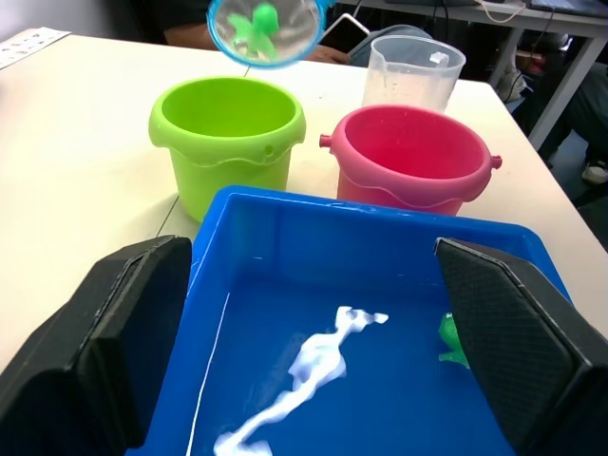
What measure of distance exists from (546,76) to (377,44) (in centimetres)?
117.6

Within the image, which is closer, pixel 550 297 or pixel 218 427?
pixel 550 297

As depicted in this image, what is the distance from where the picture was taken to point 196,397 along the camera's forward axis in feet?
0.634

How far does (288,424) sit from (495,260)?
6.21 inches

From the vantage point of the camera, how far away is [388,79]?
1.203ft

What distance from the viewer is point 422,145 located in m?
0.312

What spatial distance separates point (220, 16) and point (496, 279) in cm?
25.4

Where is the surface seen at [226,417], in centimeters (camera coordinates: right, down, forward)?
(-3.9, 9.7, 19.1)

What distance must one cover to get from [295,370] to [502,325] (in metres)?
0.162

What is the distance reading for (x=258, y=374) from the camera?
210 mm

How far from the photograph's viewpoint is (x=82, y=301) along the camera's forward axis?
0.062m

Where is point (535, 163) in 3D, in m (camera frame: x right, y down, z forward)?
(0.284, -0.079, 0.447)

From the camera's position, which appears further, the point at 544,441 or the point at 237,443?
the point at 237,443

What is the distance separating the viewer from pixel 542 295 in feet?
0.211

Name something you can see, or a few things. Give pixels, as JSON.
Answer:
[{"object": "clear cup", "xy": [414, 70]}, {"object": "green bucket", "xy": [228, 132]}]

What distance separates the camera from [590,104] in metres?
1.072

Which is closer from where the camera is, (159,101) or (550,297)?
(550,297)

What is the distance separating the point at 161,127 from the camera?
0.261 meters
